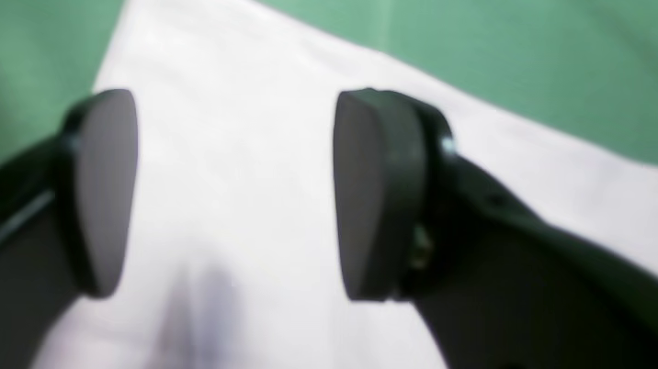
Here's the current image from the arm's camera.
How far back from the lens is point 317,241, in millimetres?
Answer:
It's roughly 186 millimetres from the lens.
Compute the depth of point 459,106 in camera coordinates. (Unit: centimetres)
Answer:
Its depth is about 23.1 centimetres.
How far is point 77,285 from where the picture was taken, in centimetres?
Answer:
9.0 centimetres from the camera.
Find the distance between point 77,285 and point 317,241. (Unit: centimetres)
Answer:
I'd say 10.5 centimetres.
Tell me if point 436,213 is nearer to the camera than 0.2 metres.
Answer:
Yep.
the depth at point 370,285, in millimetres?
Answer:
Roughly 98 millimetres from the viewpoint.
